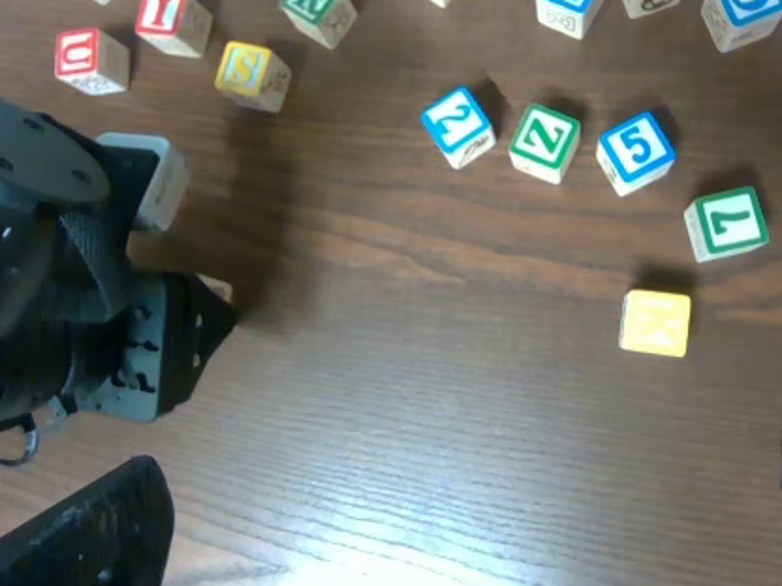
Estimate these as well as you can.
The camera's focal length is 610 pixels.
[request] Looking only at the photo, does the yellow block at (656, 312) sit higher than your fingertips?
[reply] yes
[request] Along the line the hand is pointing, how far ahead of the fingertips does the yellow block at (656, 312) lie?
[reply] 19.8 centimeters
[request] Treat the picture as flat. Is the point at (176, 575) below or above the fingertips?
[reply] below
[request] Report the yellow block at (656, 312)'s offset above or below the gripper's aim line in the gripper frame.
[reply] down 7.8 centimeters
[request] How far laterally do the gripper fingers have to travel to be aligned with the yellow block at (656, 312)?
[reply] right 9.9 centimeters
